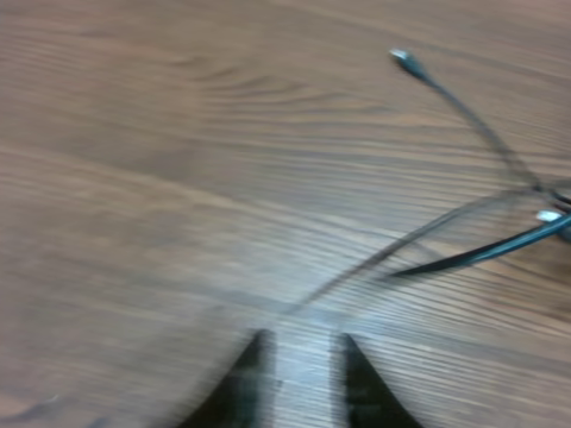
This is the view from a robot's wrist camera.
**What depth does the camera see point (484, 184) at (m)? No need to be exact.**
0.33 metres

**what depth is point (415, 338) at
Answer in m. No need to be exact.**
0.28 metres

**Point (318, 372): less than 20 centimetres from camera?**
no

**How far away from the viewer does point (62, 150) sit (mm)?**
305 millimetres

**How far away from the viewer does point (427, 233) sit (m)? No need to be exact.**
0.31 metres

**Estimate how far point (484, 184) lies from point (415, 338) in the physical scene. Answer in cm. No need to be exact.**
15 centimetres

